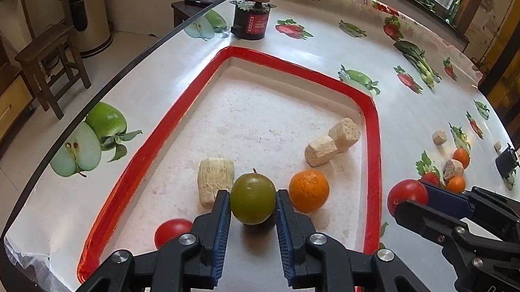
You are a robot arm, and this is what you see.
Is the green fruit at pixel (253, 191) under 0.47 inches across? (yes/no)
No

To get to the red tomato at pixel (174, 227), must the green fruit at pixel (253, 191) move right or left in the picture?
left

